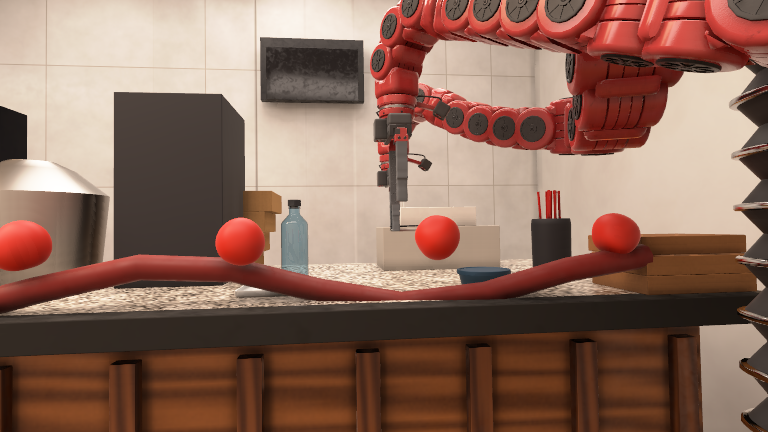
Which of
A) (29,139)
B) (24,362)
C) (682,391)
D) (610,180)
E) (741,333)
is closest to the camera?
(24,362)

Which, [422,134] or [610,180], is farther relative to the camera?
[422,134]

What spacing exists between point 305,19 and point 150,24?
3.033ft

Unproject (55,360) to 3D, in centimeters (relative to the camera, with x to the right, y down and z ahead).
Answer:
(-55.3, 24.3, 72.0)

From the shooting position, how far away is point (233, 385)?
75.0 centimetres

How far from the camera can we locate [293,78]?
2.565 metres

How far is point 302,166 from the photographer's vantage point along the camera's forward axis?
8.700 feet

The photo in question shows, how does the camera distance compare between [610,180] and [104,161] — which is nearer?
[610,180]

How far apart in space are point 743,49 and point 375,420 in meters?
0.708

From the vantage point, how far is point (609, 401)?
0.825 metres

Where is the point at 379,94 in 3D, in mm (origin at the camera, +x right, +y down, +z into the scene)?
(-8, -213, 748)

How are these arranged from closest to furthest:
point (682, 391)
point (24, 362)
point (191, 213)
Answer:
point (24, 362)
point (682, 391)
point (191, 213)

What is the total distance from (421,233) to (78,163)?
8.513 ft

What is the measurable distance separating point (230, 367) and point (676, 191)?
1.717 metres

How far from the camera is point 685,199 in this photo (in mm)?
1621

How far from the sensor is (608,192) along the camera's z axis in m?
2.080

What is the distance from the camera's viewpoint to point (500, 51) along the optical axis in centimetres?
281.2

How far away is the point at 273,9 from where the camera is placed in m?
2.658

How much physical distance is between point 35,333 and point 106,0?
267.5 centimetres

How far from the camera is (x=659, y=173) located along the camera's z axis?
1.750m

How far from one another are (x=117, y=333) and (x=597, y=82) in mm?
779

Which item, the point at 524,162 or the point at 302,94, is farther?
the point at 524,162

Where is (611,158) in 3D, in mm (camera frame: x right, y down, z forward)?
(1094, -276, 2054)
